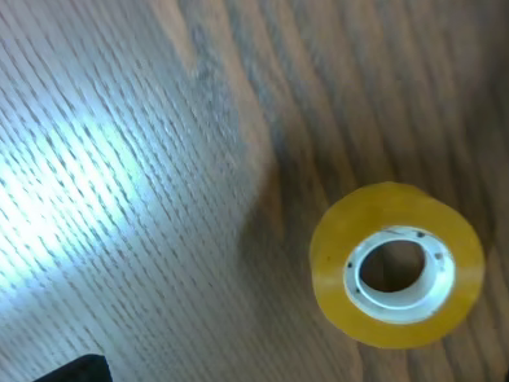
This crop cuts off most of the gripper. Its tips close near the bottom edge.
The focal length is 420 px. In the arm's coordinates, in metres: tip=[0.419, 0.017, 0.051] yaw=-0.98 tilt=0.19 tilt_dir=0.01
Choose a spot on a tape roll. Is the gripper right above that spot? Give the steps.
Tape roll: pixel (387, 211)
Going straight down, the gripper lands at: (283, 274)
Offset right in the image ≈ 0.031 m
Offset up in the image ≈ 0.027 m
Image right, in the arm's axes = (cos(yaw), sin(yaw)) = (cos(-0.98), sin(-0.98)) = (0.557, -0.830)
Image up, in the arm's axes = (-sin(yaw), cos(yaw)) = (0.830, 0.557)
Move = offset right · image right + offset up · image up = 0.031 · (0.557, -0.830) + 0.027 · (0.830, 0.557) = (0.040, -0.011) m
New position = tip + move = (0.419, 0.017) + (0.040, -0.011) = (0.459, 0.006) m
Distance to move = √(0.040² + (-0.011)²) = 0.041 m
Lined up (within 0.02 m)? 0.041 ≥ 0.02, so no
